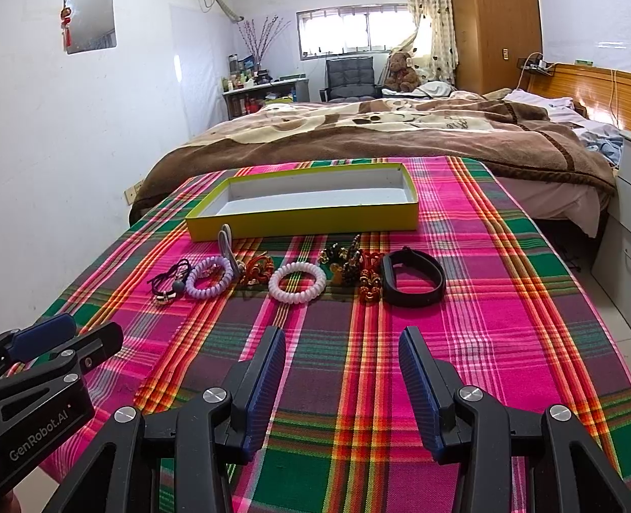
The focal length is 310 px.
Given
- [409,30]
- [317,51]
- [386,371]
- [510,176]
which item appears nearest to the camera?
[386,371]

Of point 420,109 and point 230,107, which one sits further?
point 230,107

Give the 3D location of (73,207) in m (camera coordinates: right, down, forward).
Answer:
(-1.232, -0.245, 1.208)

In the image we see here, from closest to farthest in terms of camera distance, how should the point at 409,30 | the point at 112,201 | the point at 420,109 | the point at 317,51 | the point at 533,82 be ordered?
the point at 420,109
the point at 112,201
the point at 533,82
the point at 409,30
the point at 317,51

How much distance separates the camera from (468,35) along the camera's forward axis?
1813mm

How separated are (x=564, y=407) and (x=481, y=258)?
0.237 meters

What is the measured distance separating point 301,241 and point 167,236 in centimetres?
20.8

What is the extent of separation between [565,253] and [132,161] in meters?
2.304

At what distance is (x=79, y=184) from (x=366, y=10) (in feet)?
9.410

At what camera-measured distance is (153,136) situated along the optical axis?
69.88 inches

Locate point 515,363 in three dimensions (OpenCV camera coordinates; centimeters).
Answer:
(13.4, 7.3, 17.0)

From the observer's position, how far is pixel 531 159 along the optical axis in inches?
29.22

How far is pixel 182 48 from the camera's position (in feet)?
6.225

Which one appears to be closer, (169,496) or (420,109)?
(169,496)

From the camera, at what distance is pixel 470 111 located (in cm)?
117.9

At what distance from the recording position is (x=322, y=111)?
1.497m

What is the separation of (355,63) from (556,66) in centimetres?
182.4

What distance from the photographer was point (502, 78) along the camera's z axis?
5.728 feet

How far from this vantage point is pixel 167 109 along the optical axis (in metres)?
1.872

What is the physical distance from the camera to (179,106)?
199.6 centimetres

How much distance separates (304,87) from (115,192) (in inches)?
80.79

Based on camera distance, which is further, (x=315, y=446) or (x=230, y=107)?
(x=230, y=107)

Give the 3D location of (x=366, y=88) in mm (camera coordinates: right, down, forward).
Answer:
(446, -1554, 2559)
